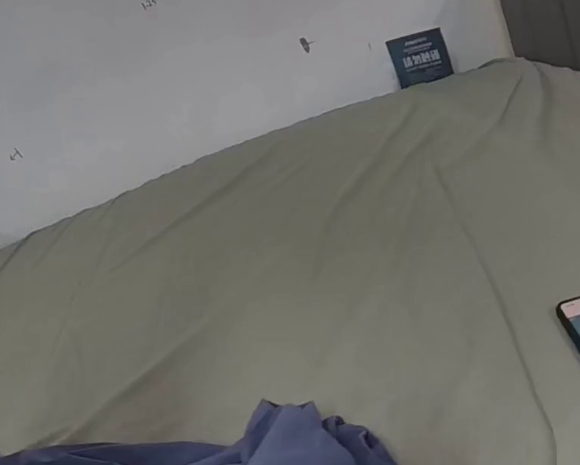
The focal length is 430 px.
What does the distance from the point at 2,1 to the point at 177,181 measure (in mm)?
809

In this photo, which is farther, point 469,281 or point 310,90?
point 310,90

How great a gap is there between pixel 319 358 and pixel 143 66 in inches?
41.94

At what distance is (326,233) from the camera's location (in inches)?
23.78

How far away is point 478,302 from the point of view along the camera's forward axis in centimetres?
41.8

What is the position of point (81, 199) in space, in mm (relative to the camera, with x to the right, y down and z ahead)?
(-686, -132, 1335)

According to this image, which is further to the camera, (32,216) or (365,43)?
(32,216)

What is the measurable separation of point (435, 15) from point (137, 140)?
0.972 meters

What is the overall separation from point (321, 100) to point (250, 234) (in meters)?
0.727

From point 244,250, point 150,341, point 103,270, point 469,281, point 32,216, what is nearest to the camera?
point 469,281

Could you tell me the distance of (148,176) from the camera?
1323mm

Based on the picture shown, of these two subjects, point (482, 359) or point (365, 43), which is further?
point (365, 43)

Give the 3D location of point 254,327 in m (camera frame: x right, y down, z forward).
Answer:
(-0.039, 0.105, 0.475)

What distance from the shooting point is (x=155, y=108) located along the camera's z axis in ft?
4.025

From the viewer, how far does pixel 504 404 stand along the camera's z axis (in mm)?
316

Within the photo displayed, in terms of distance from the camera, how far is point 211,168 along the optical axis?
1068 mm

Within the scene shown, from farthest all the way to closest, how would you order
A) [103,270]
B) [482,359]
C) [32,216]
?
[32,216]
[103,270]
[482,359]

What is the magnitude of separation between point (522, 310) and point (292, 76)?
99.8cm

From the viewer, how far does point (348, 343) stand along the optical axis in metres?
0.418

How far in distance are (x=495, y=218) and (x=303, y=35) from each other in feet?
2.823

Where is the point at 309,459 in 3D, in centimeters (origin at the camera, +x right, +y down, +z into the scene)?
(1.7, 12.8, 22.7)

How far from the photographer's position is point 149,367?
18.19 inches

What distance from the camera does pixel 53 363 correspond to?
0.531 metres
